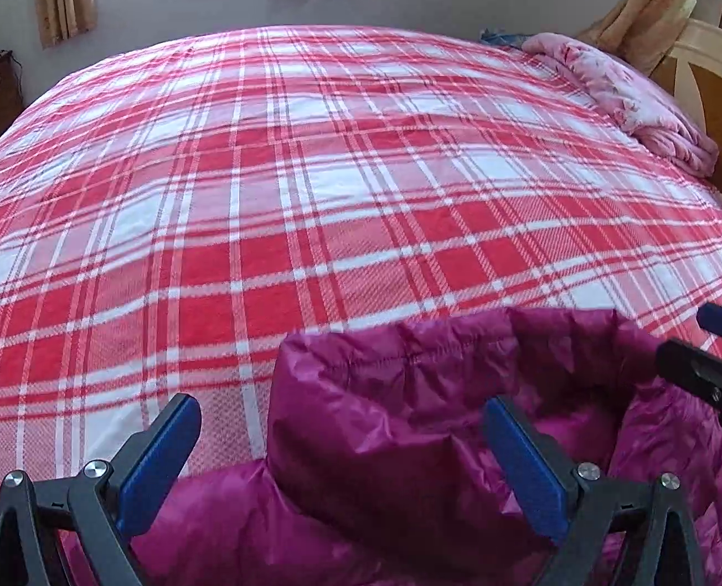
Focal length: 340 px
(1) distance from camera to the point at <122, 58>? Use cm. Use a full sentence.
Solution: The z-distance from the camera to the point at <122, 58> is 55.5 centimeters.
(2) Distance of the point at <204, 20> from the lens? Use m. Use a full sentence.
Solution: From the viewpoint of this photo, the point at <204, 20> is 1.107 meters away.
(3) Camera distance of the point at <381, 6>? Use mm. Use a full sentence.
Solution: The camera sees the point at <381, 6> at a depth of 1236 millimeters.
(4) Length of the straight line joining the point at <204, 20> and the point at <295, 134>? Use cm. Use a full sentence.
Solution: The actual distance between the point at <204, 20> and the point at <295, 134> is close to 156.0 centimeters.
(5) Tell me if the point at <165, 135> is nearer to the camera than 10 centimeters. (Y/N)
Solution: N.
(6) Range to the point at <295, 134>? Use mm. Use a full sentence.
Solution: Relative to the camera, the point at <295, 134> sits at a depth of 302 millimeters.
